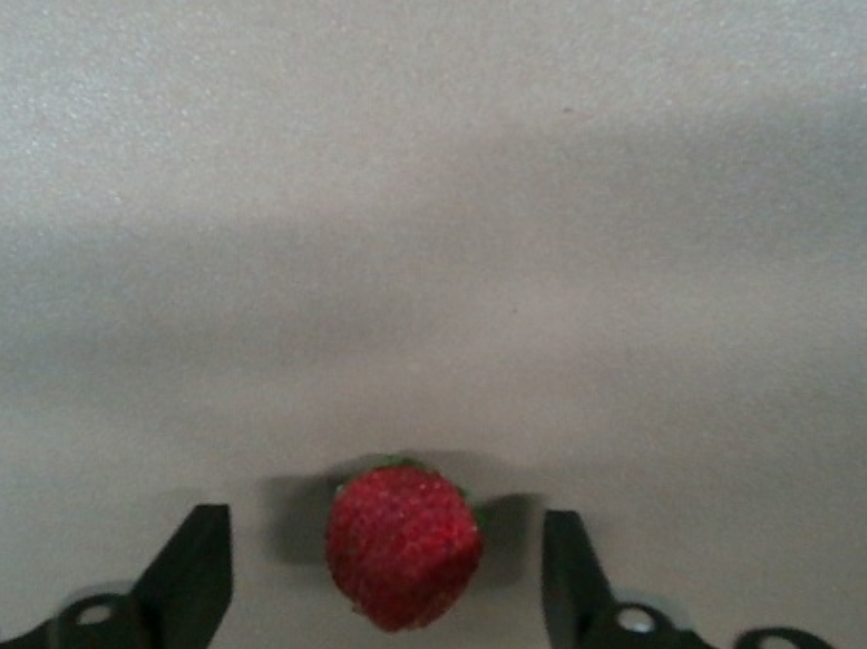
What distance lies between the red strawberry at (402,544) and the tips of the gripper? Distance is 3.2 cm.
